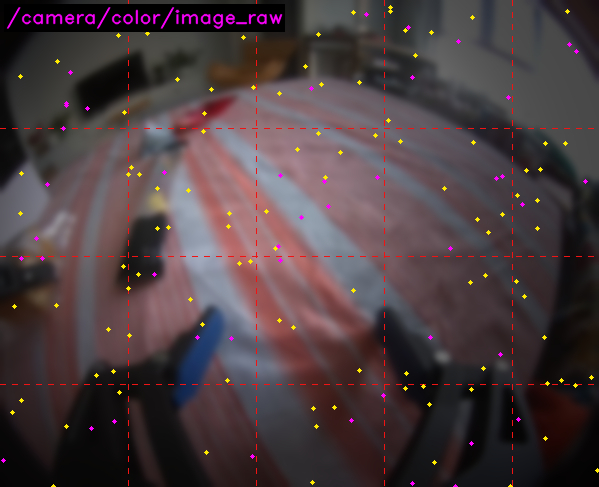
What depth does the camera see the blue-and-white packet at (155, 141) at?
About 26.0 centimetres.
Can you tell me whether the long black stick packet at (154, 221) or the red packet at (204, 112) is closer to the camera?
The long black stick packet.
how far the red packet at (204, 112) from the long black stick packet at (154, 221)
About 25.1 centimetres.
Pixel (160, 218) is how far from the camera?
About 16.1 centimetres.
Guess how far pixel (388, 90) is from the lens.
About 60.7 centimetres.
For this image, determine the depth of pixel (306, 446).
About 7.7 centimetres.
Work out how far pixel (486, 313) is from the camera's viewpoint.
About 11.1 centimetres.
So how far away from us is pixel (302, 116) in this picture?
About 31.0 centimetres.
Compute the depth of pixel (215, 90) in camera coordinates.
About 213.1 centimetres.
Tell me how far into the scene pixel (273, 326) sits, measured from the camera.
About 11.7 centimetres.
